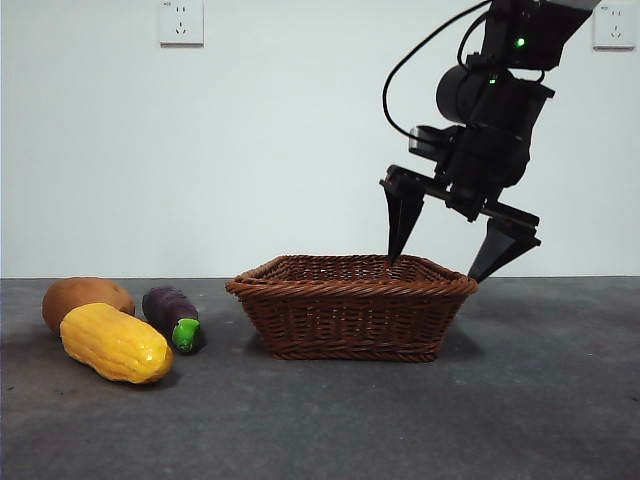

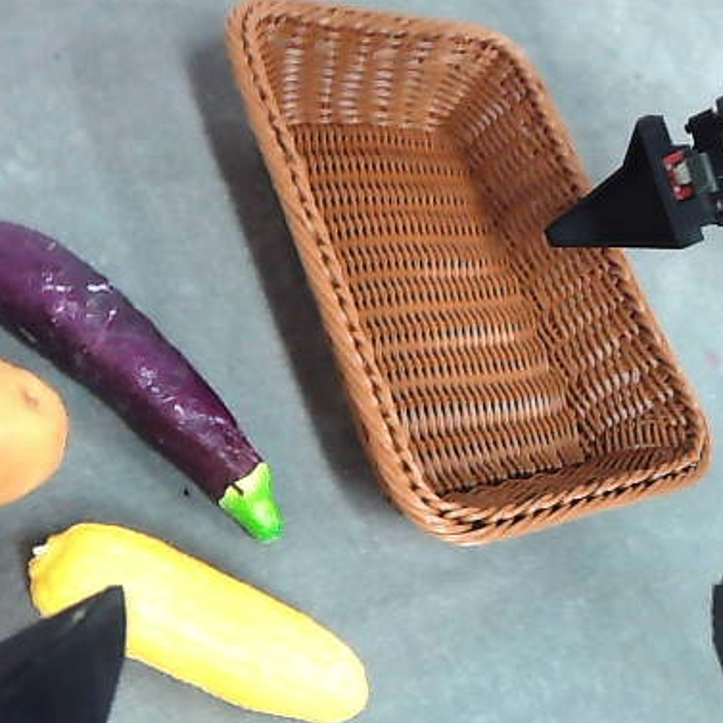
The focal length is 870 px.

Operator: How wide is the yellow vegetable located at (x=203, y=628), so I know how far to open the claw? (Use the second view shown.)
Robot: 4.1cm
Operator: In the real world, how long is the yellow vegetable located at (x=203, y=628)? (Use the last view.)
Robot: 13.6cm
